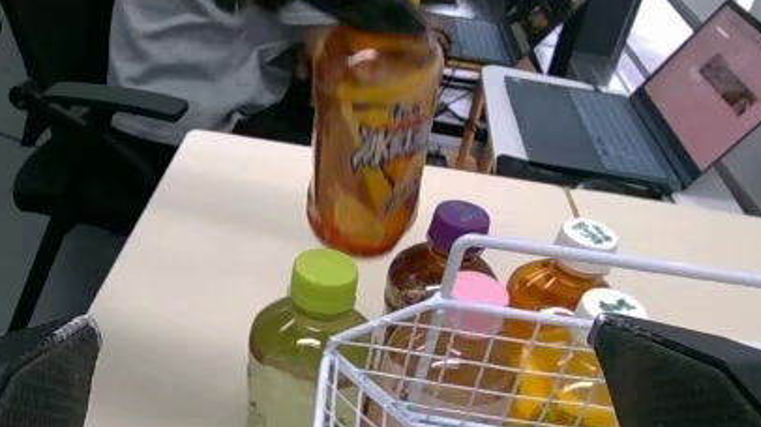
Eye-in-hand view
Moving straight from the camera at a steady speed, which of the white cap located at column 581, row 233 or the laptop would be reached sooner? the white cap
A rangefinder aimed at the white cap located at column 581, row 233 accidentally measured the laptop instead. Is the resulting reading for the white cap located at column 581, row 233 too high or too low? too high
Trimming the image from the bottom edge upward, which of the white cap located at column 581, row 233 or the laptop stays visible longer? the laptop
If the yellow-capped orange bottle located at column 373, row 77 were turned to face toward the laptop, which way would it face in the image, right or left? right
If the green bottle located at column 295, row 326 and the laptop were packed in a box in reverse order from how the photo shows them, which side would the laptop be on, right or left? left
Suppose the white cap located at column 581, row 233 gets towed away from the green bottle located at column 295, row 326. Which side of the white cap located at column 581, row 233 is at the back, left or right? left
